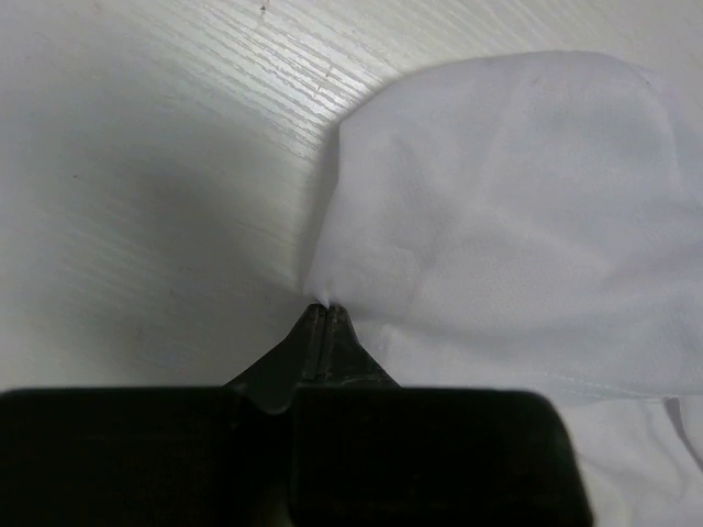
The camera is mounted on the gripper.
does point (x=577, y=335) exceed 100 mm in distance from the camera
Reply YES or NO.
Answer:
YES.
Depth estimate for point (x=453, y=165), please.
Answer:
143 mm.
Camera distance of point (x=495, y=288)?
Answer:
158 mm.
